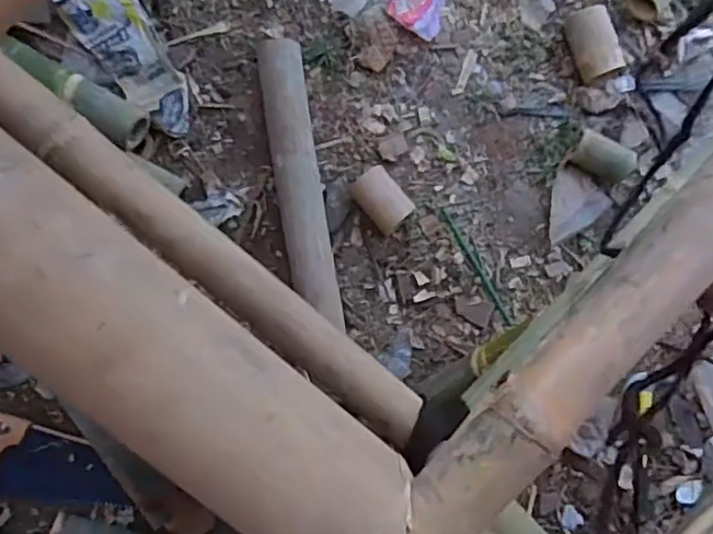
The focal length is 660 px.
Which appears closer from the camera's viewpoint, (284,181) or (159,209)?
(159,209)

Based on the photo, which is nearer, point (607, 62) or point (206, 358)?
point (206, 358)

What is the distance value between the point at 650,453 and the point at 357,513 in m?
1.102

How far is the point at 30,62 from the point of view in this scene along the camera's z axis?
102.1 cm

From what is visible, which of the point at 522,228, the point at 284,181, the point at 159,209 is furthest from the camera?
the point at 522,228

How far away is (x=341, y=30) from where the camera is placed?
42.89 inches

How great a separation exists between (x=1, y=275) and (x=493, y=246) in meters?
0.972

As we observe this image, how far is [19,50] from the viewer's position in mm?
1020

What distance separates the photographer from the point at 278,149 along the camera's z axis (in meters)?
1.041

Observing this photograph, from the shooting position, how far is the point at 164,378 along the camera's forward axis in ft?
0.854

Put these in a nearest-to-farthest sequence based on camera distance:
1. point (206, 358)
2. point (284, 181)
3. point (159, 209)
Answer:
point (206, 358) → point (159, 209) → point (284, 181)

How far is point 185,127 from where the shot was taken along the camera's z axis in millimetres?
1090

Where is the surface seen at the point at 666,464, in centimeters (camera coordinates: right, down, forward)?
(57.7, 36.8, 118.7)

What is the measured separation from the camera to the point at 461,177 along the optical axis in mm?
1135

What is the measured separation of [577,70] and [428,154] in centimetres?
28.6

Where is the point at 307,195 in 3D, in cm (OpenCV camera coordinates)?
(-7.6, -11.1, 104.4)

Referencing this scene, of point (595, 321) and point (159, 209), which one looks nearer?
point (595, 321)

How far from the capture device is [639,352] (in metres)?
0.295

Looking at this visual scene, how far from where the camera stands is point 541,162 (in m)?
1.139

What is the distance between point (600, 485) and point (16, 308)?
3.745 ft

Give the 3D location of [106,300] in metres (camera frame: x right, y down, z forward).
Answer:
(-0.095, 0.013, 0.254)

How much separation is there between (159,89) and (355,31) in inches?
12.95

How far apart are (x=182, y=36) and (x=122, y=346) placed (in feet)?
3.070
